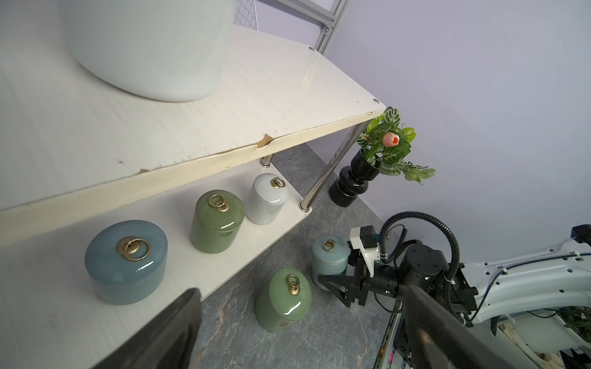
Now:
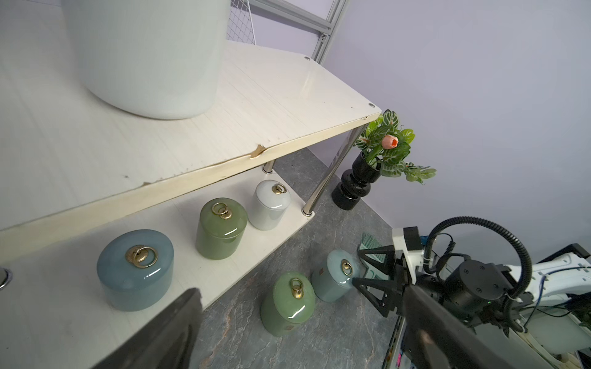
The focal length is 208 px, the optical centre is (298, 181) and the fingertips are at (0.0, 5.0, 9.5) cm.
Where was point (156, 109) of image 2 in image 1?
[155, 90]
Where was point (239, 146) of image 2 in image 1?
[245, 135]
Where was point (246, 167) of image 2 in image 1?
[251, 158]
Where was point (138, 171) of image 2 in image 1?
[135, 156]
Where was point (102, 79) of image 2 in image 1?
[96, 53]
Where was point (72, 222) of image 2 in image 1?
[57, 210]
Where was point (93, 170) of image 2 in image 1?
[82, 153]
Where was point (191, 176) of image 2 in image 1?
[193, 165]
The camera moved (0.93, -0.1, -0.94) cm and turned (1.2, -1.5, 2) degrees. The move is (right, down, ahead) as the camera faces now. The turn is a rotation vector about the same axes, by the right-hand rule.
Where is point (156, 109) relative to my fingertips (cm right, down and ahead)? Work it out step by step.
Match in image 1: (155, 90)
Lens distortion: small
With the camera's turn undone = (155, 90) rotated by (-1.2, 1.5, -2) degrees = (161, 101)
Parallax in y = 101 − 109 = -8 px, too small to triangulate
Depth ≈ 11.9 cm
Right of the camera ≈ -8.2 cm
Down from the camera ≈ -3.9 cm
Offset = (right, down, depth) − fingertips = (-8.2, -3.9, 11.9) − (0.0, 5.0, 9.5) = (-8.2, -8.9, 2.4) cm
Between the fingers? no
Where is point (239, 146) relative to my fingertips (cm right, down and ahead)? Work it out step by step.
Match in image 1: (245, 135)
Lens distortion: small
With the camera's turn undone = (245, 135) rotated by (-1.2, 1.5, -2) degrees = (249, 142)
Parallax in x = 249 − 239 = 10 px
Pixels from centre = 249 − 298 = -49 px
Depth = (focal length × move right − pixels from centre × move ahead) ÷ parallax = (208 × 0.93 − (-49) × (-0.94)) ÷ 10 = (193.44 − 46.06) ÷ 10 = 147.38 ÷ 10 = 14.7 cm
Right of the camera ≈ -4.1 cm
Down from the camera ≈ -2.3 cm
Offset = (right, down, depth) − fingertips = (-4.1, -2.3, 14.7) − (0.0, 5.0, 9.5) = (-4.1, -7.3, 5.2) cm
Between the fingers? no
